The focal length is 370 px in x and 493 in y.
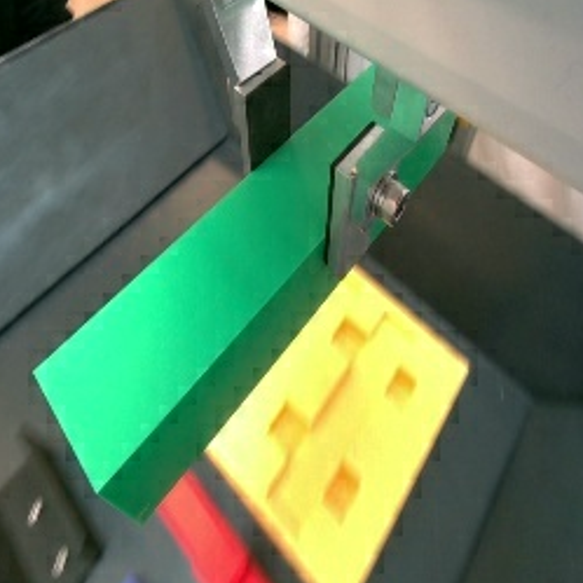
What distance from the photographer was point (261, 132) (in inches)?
5.88

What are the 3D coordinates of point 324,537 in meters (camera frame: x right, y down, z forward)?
(0.029, 0.162, 0.319)

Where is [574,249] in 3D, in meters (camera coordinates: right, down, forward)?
(0.253, -0.028, 0.329)

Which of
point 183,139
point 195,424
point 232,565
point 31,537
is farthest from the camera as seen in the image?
point 183,139

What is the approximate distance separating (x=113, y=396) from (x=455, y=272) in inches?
15.91

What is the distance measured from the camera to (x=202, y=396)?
0.385ft

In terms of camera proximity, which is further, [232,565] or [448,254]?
[448,254]

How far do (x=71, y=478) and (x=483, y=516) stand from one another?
0.437 m

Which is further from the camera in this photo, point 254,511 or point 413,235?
point 413,235

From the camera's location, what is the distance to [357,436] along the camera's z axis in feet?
1.180

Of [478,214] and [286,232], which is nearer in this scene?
[286,232]

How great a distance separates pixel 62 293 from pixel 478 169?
0.518 metres

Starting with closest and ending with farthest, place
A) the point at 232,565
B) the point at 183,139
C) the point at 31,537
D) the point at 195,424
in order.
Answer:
1. the point at 195,424
2. the point at 232,565
3. the point at 31,537
4. the point at 183,139

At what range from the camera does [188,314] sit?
0.396 ft

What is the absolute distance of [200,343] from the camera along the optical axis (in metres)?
0.117

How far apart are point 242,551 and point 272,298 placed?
0.239 metres

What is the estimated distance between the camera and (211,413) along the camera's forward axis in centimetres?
12.6

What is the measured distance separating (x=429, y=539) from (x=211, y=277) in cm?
35.0

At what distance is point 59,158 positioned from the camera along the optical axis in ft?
1.594

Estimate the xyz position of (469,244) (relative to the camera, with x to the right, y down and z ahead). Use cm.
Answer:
(19.2, -3.8, 39.8)

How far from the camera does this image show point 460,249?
1.337 feet

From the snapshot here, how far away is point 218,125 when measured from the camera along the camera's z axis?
0.612 m

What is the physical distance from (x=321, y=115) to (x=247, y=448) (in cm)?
26.2
